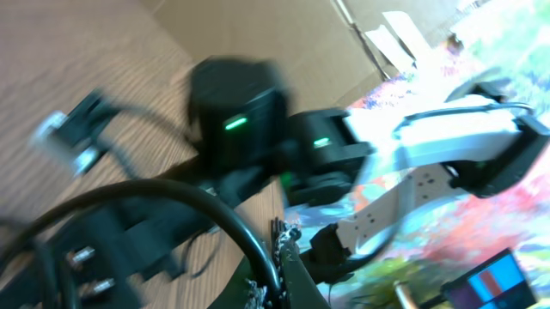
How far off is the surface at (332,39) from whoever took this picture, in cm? 84.2
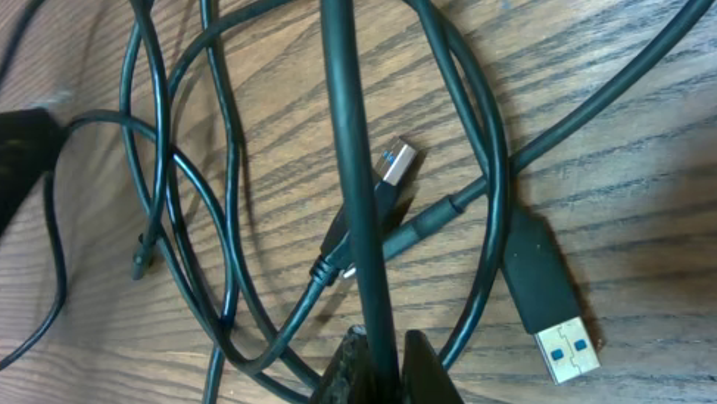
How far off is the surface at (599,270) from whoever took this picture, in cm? 11.2
